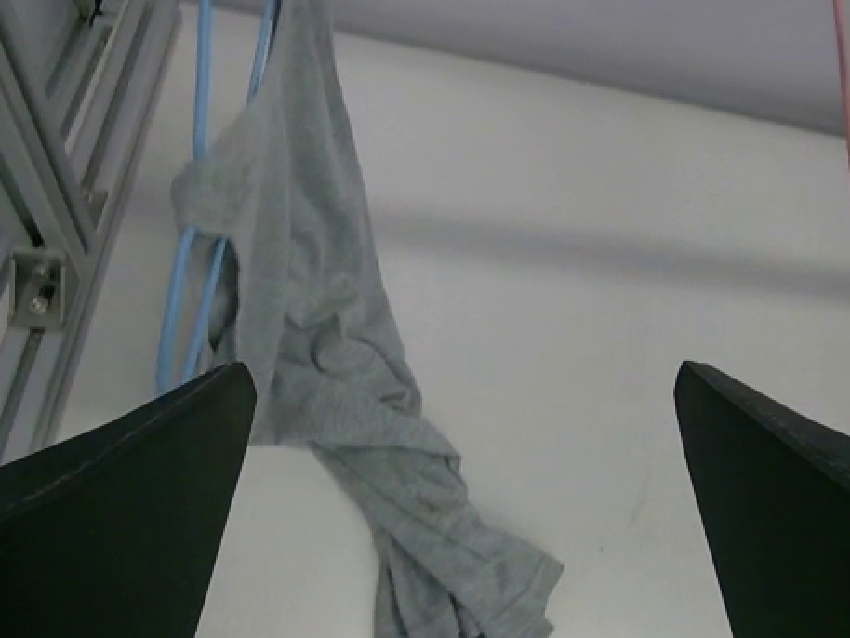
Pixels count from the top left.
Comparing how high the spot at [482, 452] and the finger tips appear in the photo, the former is lower.
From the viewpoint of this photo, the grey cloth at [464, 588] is 475 mm away.
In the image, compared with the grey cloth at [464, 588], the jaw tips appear higher.
